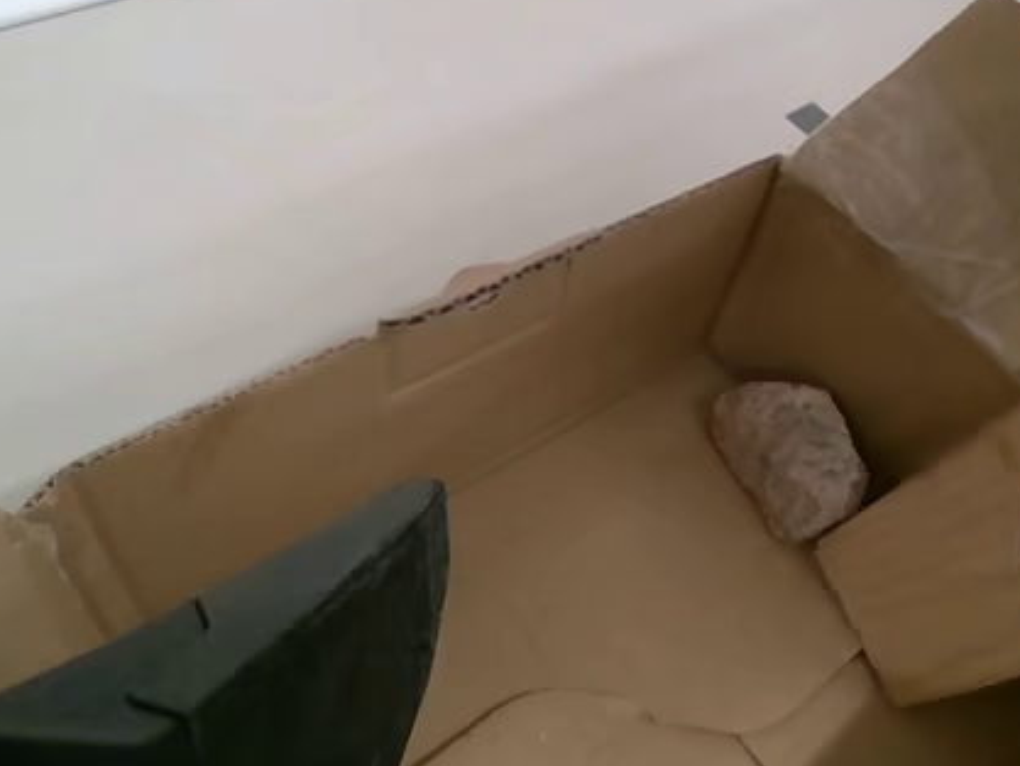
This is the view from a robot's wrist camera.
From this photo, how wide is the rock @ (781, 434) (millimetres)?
42 millimetres

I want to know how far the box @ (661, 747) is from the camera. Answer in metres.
It's about 0.290 metres away.

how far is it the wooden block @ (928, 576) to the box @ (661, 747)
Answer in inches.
Straight line: 3.8 inches.

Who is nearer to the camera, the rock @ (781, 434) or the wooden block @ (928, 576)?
The nearer one is the wooden block.

